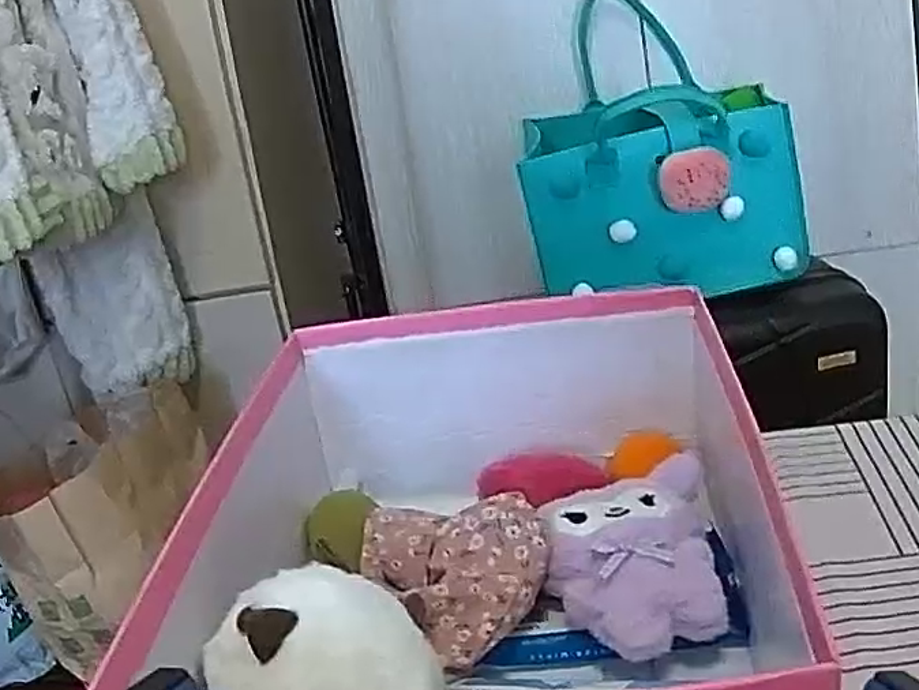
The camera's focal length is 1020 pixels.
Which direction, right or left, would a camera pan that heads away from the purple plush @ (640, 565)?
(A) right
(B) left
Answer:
B
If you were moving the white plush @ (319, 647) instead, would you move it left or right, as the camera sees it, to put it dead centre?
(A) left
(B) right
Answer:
B
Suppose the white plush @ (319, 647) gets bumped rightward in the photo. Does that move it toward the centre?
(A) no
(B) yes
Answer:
B
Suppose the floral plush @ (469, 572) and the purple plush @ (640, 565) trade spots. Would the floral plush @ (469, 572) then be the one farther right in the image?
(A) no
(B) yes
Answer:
B
